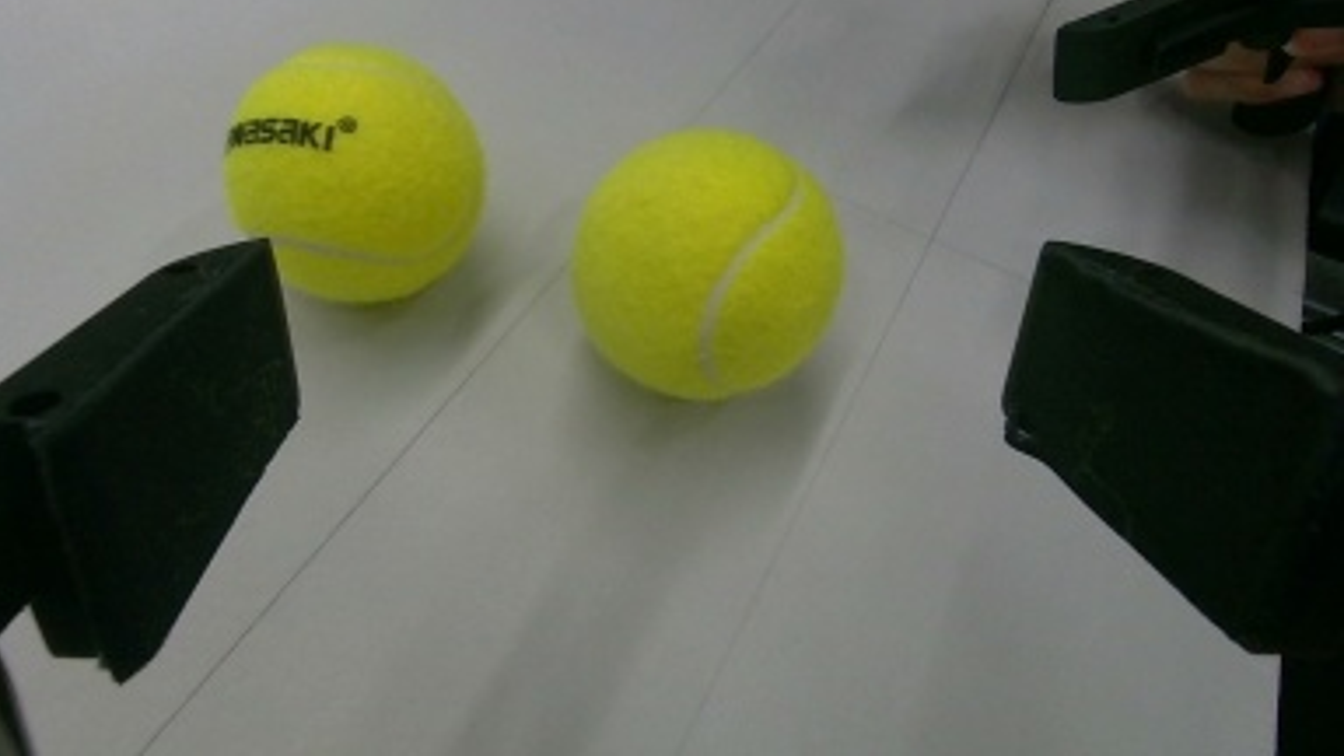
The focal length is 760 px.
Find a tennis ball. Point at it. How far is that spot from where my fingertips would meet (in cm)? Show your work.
Where the fingertips would meet: pixel (634, 303), depth ≈ 10.8 cm
Tennis ball: pixel (351, 169), depth ≈ 17.4 cm
Forward = object depth - fingertip depth = 17.4 - 10.8 = 6.6 cm
Right of the fingertips ≈ -6.2 cm
Down from the fingertips ≈ -3.3 cm
Straight-line distance = √(forward² + right² + down²) = √(6.6² + (-6.2)² + (-3.3)²) = 9.6 cm
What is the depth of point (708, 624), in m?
0.172
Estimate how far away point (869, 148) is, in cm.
27.4
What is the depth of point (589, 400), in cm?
20.5
